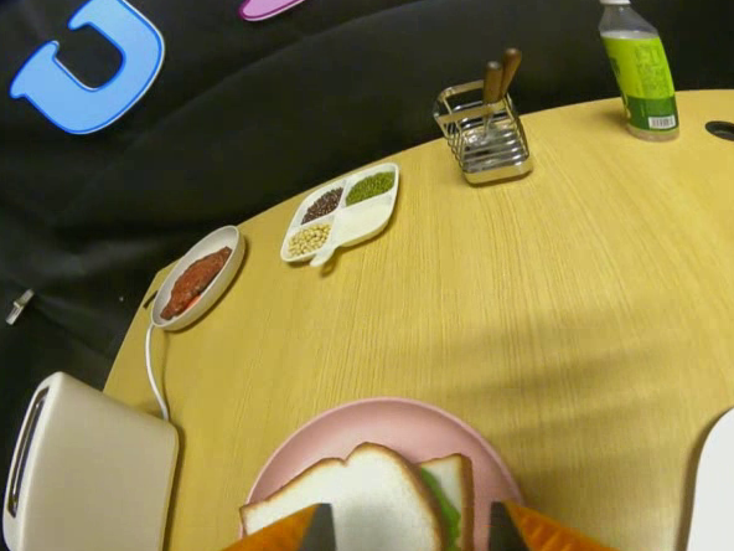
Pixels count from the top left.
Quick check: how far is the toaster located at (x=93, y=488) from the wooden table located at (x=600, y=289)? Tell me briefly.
17.9 inches
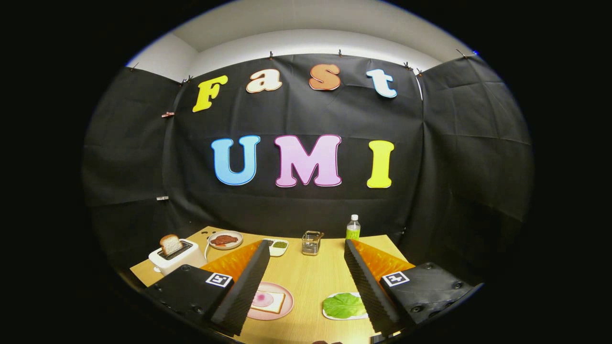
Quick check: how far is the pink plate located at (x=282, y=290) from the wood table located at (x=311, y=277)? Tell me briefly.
5.4 inches
